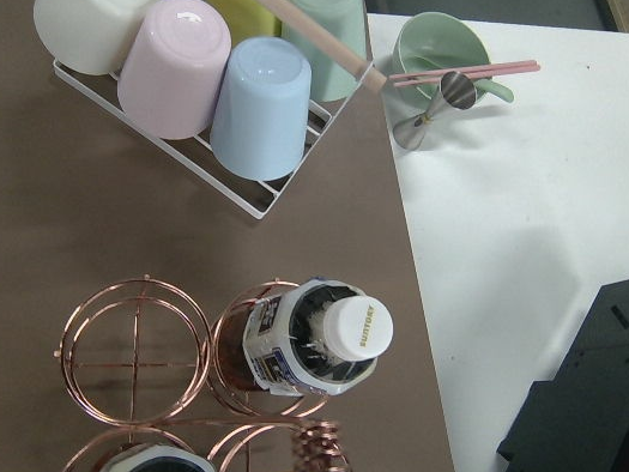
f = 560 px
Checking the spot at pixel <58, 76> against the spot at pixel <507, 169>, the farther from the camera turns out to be the spot at pixel <507, 169>.
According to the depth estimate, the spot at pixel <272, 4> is 0.371 m from the camera.
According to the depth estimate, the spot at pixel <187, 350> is 0.459 m from the camera.
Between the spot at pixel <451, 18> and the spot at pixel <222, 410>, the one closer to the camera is the spot at pixel <222, 410>.
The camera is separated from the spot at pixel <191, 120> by 0.404 m.
